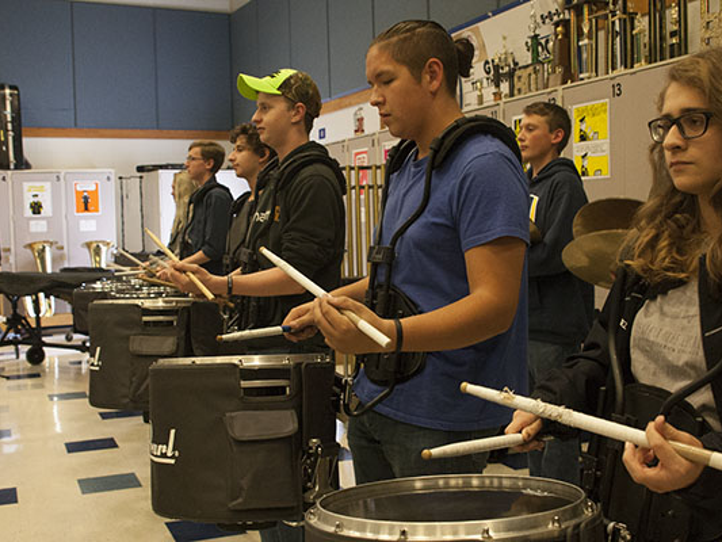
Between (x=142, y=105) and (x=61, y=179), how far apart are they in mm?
1871

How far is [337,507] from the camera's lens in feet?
3.93

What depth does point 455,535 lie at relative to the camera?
1.01 meters

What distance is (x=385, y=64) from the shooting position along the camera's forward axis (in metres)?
1.68

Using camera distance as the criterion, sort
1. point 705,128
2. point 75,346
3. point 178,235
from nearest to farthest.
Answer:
point 705,128 → point 178,235 → point 75,346

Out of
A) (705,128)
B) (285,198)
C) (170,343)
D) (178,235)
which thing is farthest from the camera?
(178,235)

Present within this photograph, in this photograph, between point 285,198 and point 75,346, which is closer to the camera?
point 285,198

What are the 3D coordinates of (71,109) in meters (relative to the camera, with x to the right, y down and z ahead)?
(-4.10, -2.29, 11.90)

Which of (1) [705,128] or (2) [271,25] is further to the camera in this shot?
(2) [271,25]

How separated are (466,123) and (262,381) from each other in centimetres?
77

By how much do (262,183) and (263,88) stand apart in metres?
0.36

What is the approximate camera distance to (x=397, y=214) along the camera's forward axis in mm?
1721

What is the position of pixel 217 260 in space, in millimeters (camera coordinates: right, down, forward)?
(-718, -51, 4204)

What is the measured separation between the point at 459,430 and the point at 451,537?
58 cm

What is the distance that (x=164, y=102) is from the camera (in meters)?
12.5

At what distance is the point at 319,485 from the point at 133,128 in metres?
11.2

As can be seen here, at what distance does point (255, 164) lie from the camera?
3.81m

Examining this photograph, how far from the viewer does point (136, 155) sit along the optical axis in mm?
12346

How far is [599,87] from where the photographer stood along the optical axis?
4327 millimetres

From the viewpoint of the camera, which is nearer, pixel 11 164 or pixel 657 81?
pixel 657 81

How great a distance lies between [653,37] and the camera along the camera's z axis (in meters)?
4.33

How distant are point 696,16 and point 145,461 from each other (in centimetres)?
379

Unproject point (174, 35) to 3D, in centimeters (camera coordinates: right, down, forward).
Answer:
(-278, -350, 1251)
